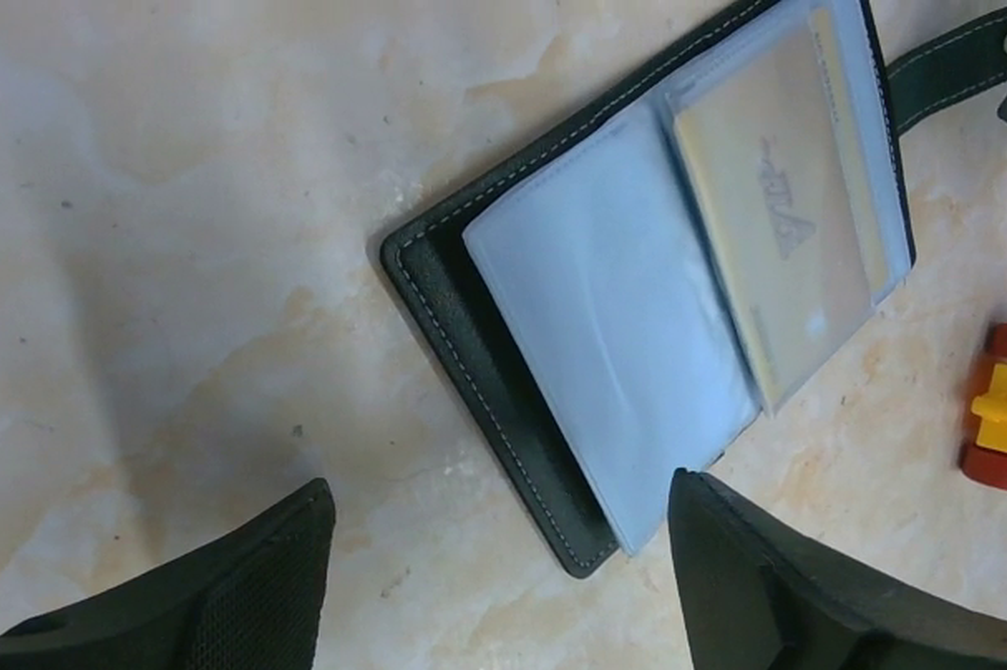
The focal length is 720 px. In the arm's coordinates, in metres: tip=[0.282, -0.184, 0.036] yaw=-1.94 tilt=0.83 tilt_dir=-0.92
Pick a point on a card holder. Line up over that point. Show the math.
Card holder: pixel (428, 264)
Where the gripper would land: (461, 463)
Gap right in the picture ≈ -0.011 m
Gap up in the picture ≈ 0.046 m
Picture right, in the arm's axes = (cos(yaw), sin(yaw)) = (cos(-1.94), sin(-1.94)) = (-0.361, -0.933)
Picture up, in the arm's axes = (-sin(yaw), cos(yaw)) = (0.933, -0.361)
Move = gap right · picture right + gap up · picture up = -0.011 · (-0.361, -0.933) + 0.046 · (0.933, -0.361) = (0.047, -0.006) m
New position = tip + move = (0.282, -0.184) + (0.047, -0.006) = (0.329, -0.190) m
Distance to move = √(0.047² + (-0.006)²) = 0.047 m
Lined up already (within 0.02 m)? 0.047 ≥ 0.02, so no
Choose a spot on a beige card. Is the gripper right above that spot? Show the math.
Beige card: pixel (765, 133)
Where the gripper would land: (461, 463)
Gap right in the picture ≈ 0.079 m
Gap up in the picture ≈ 0.080 m
Picture right, in the arm's axes = (cos(yaw), sin(yaw)) = (cos(-1.94), sin(-1.94)) = (-0.361, -0.933)
Picture up, in the arm's axes = (-sin(yaw), cos(yaw)) = (0.933, -0.361)
Move = gap right · picture right + gap up · picture up = 0.079 · (-0.361, -0.933) + 0.080 · (0.933, -0.361) = (0.046, -0.103) m
New position = tip + move = (0.282, -0.184) + (0.046, -0.103) = (0.328, -0.287) m
Distance to move = √(0.046² + (-0.103)²) = 0.113 m
Lined up (within 0.02 m)? 0.113 ≥ 0.02, so no
